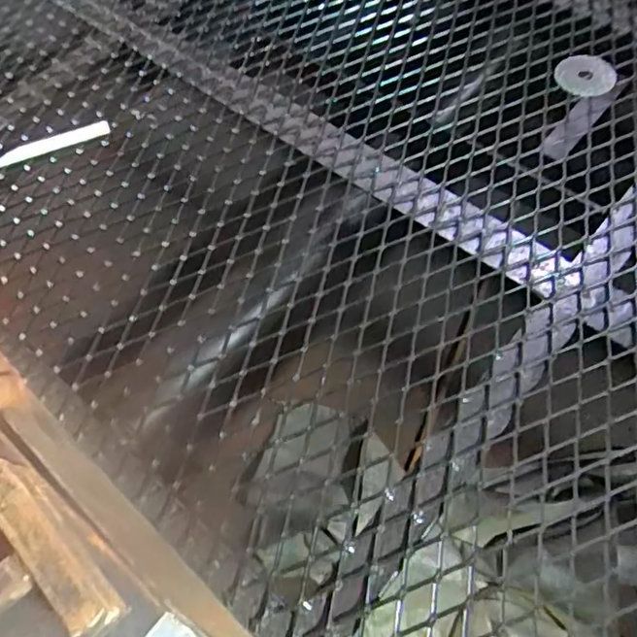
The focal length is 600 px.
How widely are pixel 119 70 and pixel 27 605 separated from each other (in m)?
0.618

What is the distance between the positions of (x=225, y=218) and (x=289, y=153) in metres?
0.109

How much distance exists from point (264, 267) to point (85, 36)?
1.403ft

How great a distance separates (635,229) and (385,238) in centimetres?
23.5

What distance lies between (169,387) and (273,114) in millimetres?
337

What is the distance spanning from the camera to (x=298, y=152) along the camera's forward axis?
24.99 inches

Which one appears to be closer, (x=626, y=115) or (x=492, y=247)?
(x=492, y=247)

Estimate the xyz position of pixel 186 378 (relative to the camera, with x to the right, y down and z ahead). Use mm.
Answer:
(-113, 51, 511)

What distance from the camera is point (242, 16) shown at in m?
0.751

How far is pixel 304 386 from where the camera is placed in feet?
1.634

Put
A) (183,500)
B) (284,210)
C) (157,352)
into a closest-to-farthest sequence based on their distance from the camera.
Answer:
1. (183,500)
2. (157,352)
3. (284,210)

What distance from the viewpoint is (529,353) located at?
0.500 meters

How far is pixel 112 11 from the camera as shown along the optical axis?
76.9cm

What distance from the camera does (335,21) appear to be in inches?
28.99

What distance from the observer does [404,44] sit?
0.710 meters

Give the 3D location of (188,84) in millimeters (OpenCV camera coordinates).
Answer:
(-152, -274, 698)

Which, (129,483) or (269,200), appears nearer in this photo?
(129,483)

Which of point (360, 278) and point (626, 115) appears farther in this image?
point (626, 115)

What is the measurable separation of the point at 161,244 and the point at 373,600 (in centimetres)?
37.1

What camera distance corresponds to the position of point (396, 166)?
0.611 meters

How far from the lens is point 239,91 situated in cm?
68.6

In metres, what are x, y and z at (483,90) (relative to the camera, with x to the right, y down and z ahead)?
(0.182, -0.252, 0.659)

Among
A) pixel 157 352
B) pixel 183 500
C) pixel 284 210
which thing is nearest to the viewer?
pixel 183 500
